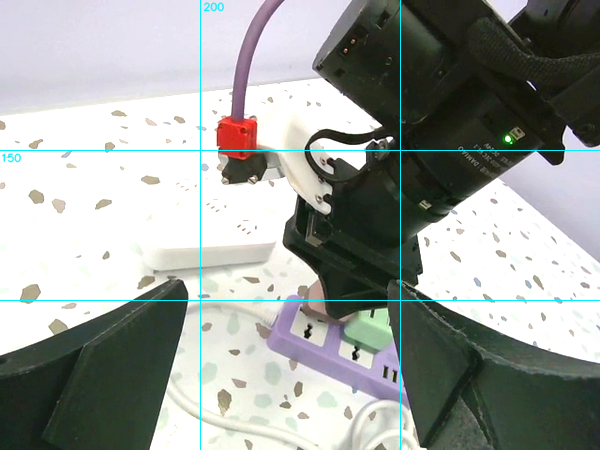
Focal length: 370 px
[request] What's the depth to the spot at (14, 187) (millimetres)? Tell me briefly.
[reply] Its depth is about 366 millimeters.
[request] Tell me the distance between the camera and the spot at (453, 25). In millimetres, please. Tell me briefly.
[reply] The depth is 155 millimeters.
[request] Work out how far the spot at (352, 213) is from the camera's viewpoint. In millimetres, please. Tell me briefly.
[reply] It's roughly 232 millimeters from the lens.
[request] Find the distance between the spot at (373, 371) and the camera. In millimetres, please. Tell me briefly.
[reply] I'd estimate 335 millimeters.
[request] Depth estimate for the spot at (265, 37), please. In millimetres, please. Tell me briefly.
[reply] 633 millimeters from the camera.
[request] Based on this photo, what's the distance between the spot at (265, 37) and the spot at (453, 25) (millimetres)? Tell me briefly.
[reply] It comes to 554 millimeters.
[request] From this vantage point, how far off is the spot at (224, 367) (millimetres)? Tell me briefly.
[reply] It's 324 millimeters away.
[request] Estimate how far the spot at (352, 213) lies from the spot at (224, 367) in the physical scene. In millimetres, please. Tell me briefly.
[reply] About 191 millimeters, straight-line.
